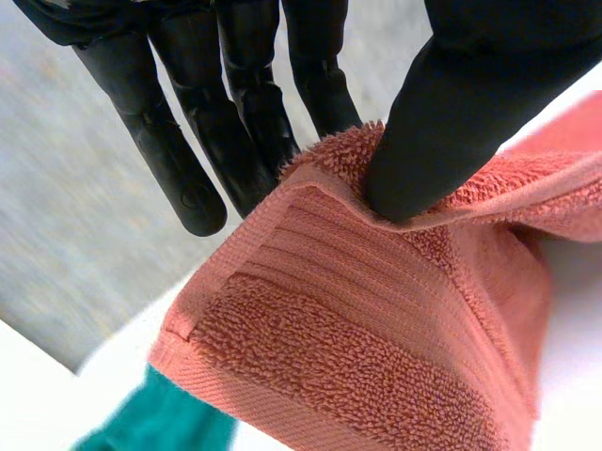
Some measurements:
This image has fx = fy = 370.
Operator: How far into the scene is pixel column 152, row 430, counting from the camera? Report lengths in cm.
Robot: Depth: 35.5 cm.
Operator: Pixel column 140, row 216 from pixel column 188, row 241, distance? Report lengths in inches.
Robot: Roughly 3.8 in in a straight line.
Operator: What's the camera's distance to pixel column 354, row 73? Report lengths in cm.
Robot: Looks like 76.1 cm.
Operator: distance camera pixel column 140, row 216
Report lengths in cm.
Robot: Somewhere near 65.5 cm.
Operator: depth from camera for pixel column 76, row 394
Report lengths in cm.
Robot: Estimated at 58.9 cm.
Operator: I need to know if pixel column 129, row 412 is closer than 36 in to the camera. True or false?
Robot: True
